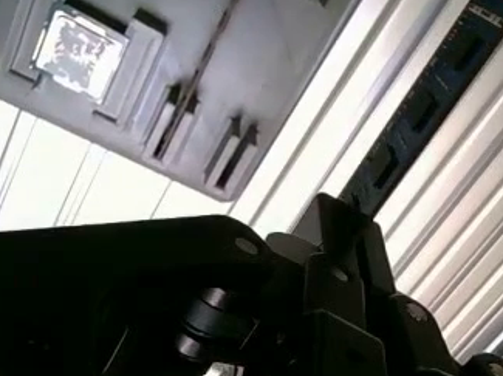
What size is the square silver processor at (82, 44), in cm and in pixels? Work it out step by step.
Real size ~ 3.6 cm
Edge pixels: (62, 86), (94, 21)
Apparent size = sqrt((94 - 62)**2 + (86 - 21)**2) = 72 px
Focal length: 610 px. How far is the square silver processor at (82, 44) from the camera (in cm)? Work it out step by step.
Depth = focal length * real size / apparent size = 610 * 3.6 / 72 = 30.5 cm
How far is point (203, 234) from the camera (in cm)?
10.6
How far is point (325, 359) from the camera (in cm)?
8.6
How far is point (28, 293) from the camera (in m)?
0.077
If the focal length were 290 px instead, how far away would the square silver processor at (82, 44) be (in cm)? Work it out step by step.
Depth = focal length * real size / apparent size = 290 * 3.6 / 72 = 14.5 cm
